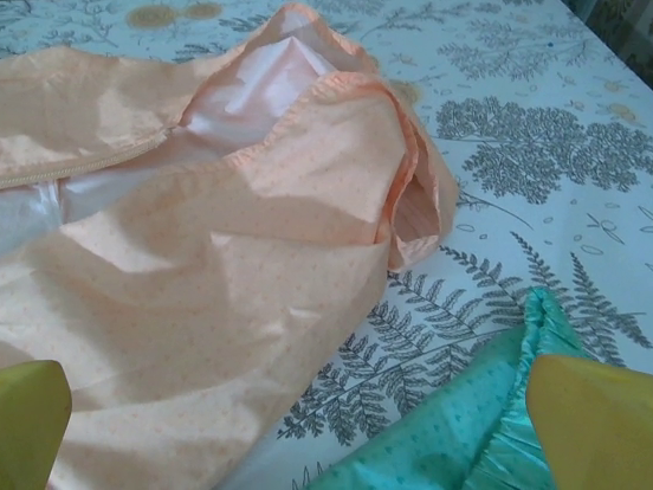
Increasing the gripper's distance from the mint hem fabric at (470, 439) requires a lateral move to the left.
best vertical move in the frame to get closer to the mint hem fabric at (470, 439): down
